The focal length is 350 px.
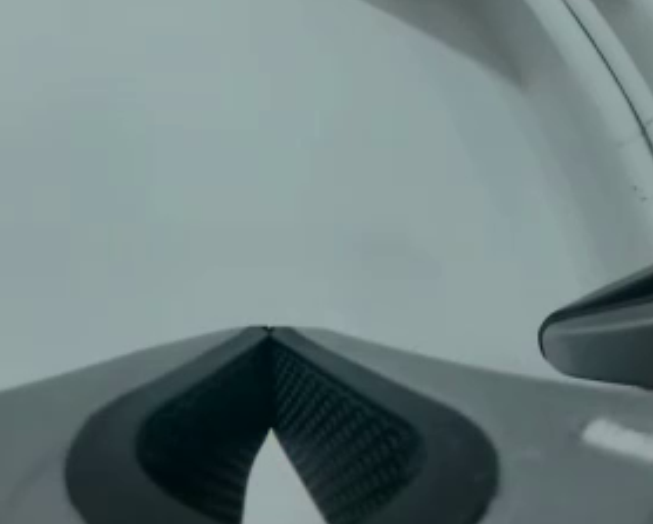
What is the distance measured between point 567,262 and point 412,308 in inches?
18.26

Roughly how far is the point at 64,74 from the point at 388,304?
0.797 meters

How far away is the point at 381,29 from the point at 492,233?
58.0cm

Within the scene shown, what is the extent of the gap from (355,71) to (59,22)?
718 millimetres

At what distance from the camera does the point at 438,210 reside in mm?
747

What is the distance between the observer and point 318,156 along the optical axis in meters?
0.679

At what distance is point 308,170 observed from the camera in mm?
669

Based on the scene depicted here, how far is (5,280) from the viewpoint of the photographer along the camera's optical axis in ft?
1.530

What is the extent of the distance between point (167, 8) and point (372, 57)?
1.700 ft

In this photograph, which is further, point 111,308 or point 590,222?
point 590,222

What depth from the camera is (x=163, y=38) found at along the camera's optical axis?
605 millimetres

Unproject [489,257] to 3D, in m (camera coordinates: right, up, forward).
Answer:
(0.352, -0.002, 0.770)

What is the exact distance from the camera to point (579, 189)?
2.866 feet

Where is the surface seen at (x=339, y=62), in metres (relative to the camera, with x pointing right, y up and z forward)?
(0.043, 0.455, 0.735)

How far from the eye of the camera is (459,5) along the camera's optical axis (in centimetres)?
92.3

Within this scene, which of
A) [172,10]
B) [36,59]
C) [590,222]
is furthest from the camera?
[590,222]

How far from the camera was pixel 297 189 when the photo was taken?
2.151 ft

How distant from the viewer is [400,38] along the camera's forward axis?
31.84 inches

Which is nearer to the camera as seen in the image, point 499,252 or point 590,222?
point 499,252

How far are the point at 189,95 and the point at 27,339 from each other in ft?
1.771

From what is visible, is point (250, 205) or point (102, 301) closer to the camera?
point (102, 301)

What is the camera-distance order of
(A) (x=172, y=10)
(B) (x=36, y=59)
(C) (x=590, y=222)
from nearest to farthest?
1. (B) (x=36, y=59)
2. (A) (x=172, y=10)
3. (C) (x=590, y=222)

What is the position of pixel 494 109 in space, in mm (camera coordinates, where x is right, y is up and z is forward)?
(462, 378, 861)
